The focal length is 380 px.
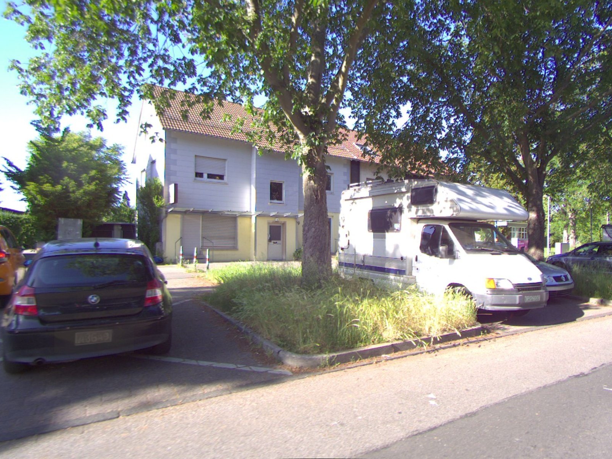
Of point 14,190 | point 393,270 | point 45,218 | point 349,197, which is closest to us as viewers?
point 393,270

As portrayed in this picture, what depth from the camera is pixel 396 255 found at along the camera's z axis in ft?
27.4

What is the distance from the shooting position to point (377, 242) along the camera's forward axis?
29.4 ft

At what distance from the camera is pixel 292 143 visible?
296 inches

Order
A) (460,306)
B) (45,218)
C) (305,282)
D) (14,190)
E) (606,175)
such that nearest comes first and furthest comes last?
(460,306) → (305,282) → (45,218) → (14,190) → (606,175)

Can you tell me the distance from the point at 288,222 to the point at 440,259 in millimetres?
15797

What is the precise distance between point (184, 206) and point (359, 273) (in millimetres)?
13180

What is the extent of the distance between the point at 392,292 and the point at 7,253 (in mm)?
7458

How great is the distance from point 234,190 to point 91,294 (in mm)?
17694

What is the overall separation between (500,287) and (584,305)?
153 inches

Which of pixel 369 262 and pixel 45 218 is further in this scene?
pixel 45 218

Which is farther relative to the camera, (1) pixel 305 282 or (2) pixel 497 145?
(2) pixel 497 145

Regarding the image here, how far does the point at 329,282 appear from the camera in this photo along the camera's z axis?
294 inches

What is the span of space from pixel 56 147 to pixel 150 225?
5.80m

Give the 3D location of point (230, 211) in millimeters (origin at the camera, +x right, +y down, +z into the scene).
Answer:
(-4186, -975, 21255)

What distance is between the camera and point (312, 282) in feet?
24.2

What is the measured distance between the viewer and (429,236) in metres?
8.17

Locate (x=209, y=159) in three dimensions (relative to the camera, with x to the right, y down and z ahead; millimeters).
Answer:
(-5261, -3669, 20899)

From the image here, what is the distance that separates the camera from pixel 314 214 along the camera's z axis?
7.79 metres

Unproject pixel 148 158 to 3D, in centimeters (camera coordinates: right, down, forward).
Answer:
(-933, -404, 2284)

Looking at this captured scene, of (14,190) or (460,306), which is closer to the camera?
(460,306)

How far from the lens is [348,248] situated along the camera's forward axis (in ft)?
32.9

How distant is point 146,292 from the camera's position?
4.42 m
